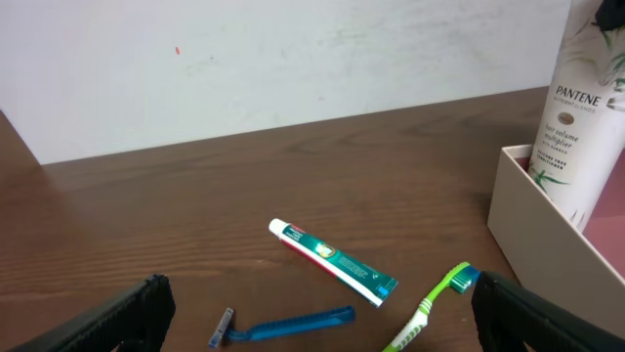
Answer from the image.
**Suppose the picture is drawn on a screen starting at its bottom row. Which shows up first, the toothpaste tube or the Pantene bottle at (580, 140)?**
the toothpaste tube

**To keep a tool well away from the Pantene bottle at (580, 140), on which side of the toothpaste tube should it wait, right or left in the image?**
left

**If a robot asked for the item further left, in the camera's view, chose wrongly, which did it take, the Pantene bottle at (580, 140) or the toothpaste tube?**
the Pantene bottle

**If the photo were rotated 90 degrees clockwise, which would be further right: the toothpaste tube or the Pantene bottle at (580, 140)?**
the Pantene bottle

